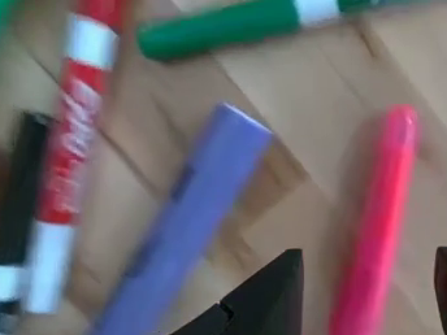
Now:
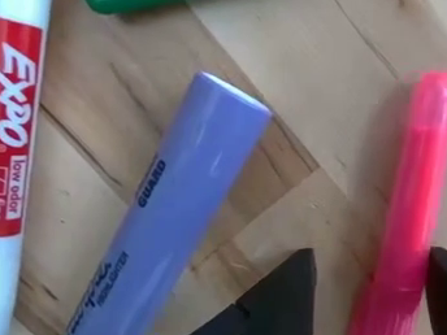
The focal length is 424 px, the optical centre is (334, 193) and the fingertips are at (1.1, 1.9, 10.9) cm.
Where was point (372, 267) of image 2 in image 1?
[350, 256]
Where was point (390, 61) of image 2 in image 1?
[364, 98]
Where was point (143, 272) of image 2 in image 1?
[168, 258]
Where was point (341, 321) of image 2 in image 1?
[324, 301]
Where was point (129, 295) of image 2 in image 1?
[159, 272]
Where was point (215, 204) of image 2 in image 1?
[229, 202]
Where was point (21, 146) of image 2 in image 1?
[84, 155]
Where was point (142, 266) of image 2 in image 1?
[168, 253]
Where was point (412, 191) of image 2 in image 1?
[384, 196]
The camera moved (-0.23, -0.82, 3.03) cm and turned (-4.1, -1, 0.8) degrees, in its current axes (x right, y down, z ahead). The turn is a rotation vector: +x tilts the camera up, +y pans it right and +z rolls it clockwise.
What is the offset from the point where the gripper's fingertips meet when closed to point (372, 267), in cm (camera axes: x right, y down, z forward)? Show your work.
Same point in image 1: (350, 256)
Lens distortion: small
With the camera's turn undone = (350, 256) rotated by (4.1, 1, -0.8) degrees = (358, 225)
Disparity in y = 225 − 267 = -42 px
Pixels from centre = 225 − 193 = 32 px
Depth = (focal length × move down − pixels from centre × move ahead) / disparity = (424 × (-0.82) − 32 × 3.03) / (-42) = (-347.68 − 96.96) / (-42) = -444.64 / (-42) = 10.6 cm
Right of the camera = (x − centre x) × depth / focal length = (372 − 334) × 10.6 / 424 = 1.0 cm
Down from the camera = (y − centre y) × depth / focal length = (267 − 193) × 10.6 / 424 = 1.8 cm
From the fingertips = (right, down, depth) − fingertips = (1.0, 1.8, 10.6) − (1.1, 1.9, 10.9) = (-0.1, -0.1, -0.3) cm
Between the fingers? yes
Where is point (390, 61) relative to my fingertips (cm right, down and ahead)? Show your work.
Same point in image 1: (364, 98)
Lens distortion: small, but there's too little parallax to triangulate reliably
Depth ≈ 10.0 cm
Right of the camera = (x − centre x) × depth / focal length = (390 − 334) × 10.0 / 424 = 1.3 cm
Down from the camera = (y − centre y) × depth / focal length = (61 − 193) × 10.0 / 424 = -3.1 cm
From the fingertips = (right, down, depth) − fingertips = (1.3, -3.1, 10.0) − (1.1, 1.9, 10.9) = (0.2, -5.0, -0.9) cm
Between the fingers? no
